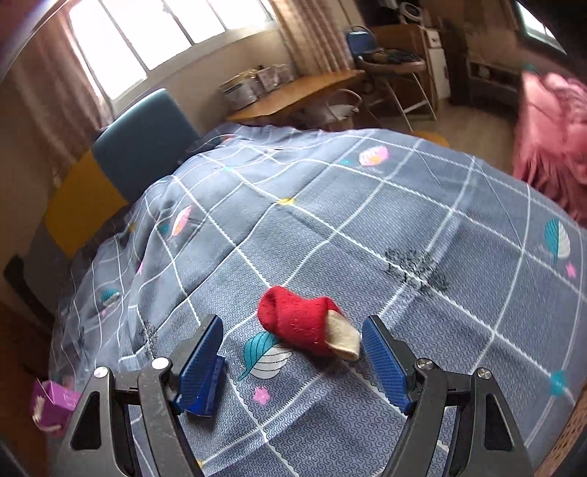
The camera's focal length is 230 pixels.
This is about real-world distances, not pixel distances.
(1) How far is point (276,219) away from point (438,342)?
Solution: 25.1 centimeters
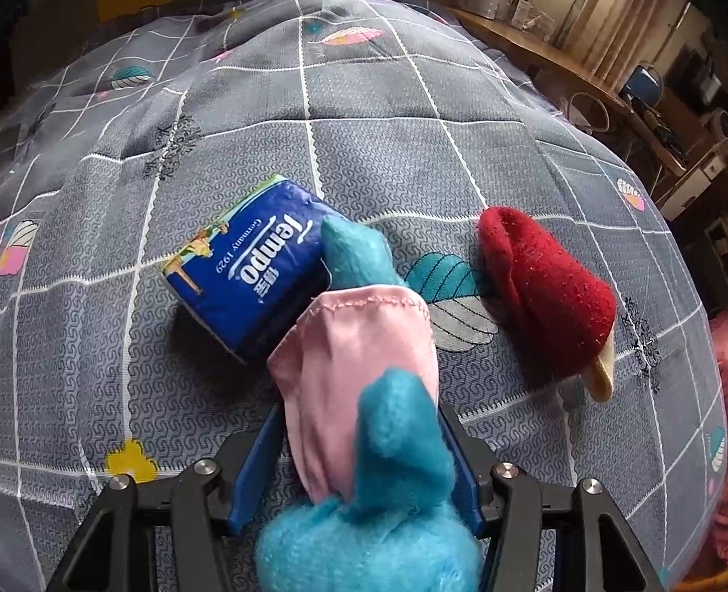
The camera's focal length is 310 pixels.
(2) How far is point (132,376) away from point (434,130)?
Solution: 25.0 centimeters
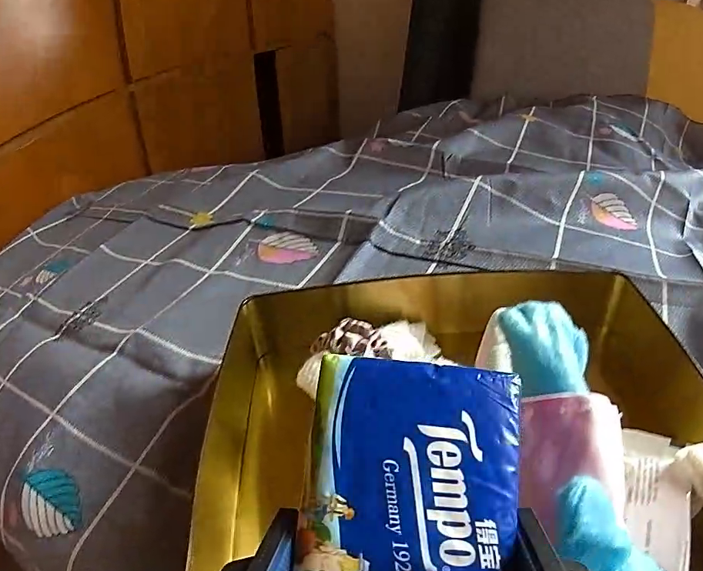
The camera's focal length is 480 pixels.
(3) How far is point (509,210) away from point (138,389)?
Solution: 39.4 centimeters
